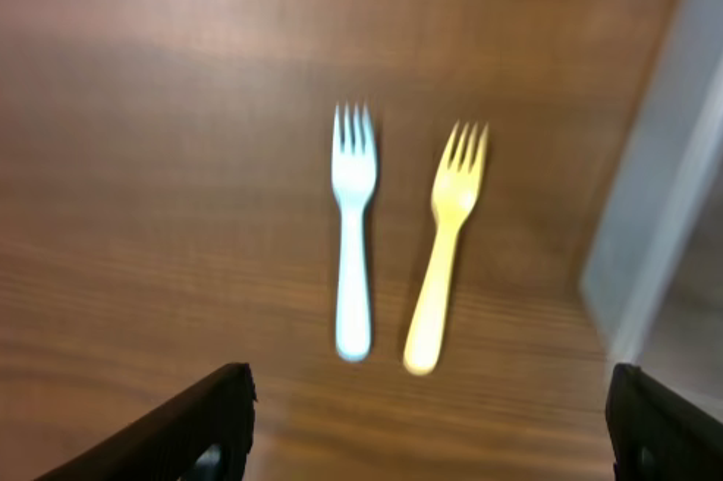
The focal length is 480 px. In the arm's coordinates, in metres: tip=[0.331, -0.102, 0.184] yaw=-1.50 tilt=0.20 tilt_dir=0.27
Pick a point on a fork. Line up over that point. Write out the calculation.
Fork: at (456, 185)
Where the gripper would land: (445, 193)
Error right in the image ~ 0.006 m
Error up in the image ~ 0.006 m
Image right, in the arm's axes = (cos(yaw), sin(yaw)) = (cos(-1.50), sin(-1.50)) = (0.071, -0.997)
Image up, in the arm's axes = (-sin(yaw), cos(yaw)) = (0.997, 0.071)
Move = error right * image right + error up * image up = 0.006 * (0.071, -0.997) + 0.006 * (0.997, 0.071) = (0.006, -0.006) m
New position = tip + move = (0.331, -0.102) + (0.006, -0.006) = (0.337, -0.108) m
Length of the move = sqrt(0.006**2 + (-0.006)**2) = 0.008 m
Lined up before the move (within 0.02 m)? 0.008 < 0.02, so yes
